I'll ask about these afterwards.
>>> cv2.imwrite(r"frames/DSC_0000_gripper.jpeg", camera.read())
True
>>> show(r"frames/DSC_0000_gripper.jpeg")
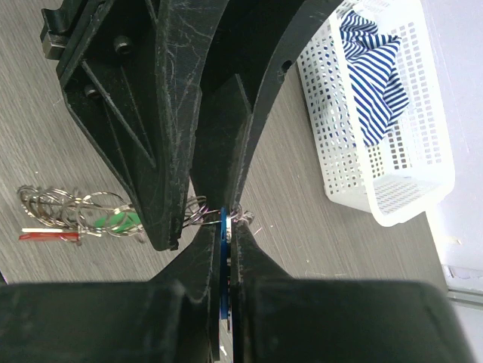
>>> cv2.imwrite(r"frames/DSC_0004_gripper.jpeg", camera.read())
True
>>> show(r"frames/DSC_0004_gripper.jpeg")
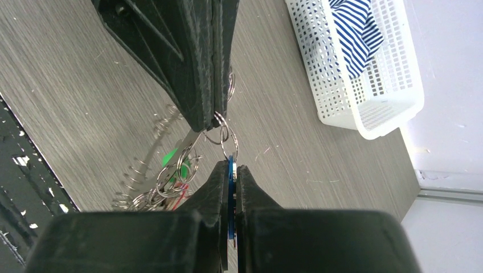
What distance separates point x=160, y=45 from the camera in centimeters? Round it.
12 cm
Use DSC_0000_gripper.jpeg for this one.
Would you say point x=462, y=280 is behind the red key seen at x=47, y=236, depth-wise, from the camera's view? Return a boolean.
True
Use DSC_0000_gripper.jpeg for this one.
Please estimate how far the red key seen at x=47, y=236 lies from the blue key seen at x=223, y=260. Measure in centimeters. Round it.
26 cm
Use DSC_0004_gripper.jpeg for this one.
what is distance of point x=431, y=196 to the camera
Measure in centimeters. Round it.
70 cm
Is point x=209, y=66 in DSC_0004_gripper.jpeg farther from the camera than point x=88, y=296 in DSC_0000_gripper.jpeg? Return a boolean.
True
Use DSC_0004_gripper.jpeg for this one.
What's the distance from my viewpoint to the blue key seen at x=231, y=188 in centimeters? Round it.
10 cm
